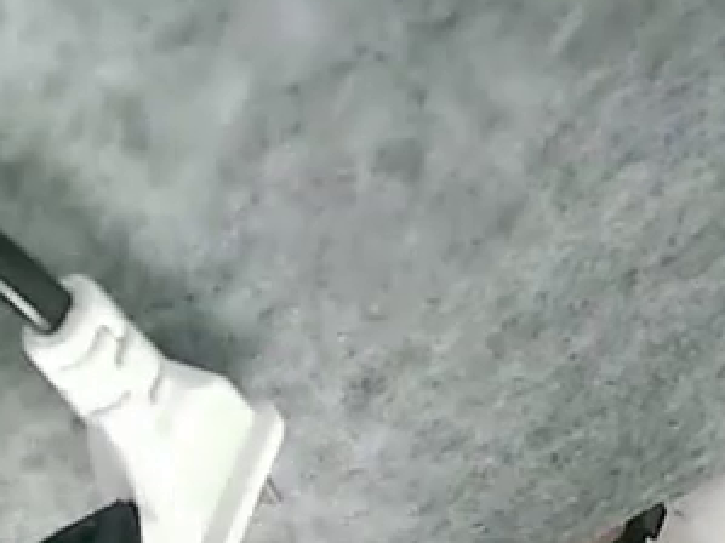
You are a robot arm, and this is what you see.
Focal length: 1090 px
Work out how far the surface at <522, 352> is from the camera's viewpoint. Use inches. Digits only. 6.5
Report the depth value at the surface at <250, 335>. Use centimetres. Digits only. 13.4
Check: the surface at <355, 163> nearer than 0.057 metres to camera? no
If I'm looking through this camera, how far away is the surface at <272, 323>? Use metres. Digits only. 0.135
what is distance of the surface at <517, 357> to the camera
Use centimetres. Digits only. 16.5
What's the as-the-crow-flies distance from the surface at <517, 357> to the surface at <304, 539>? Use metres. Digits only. 0.043
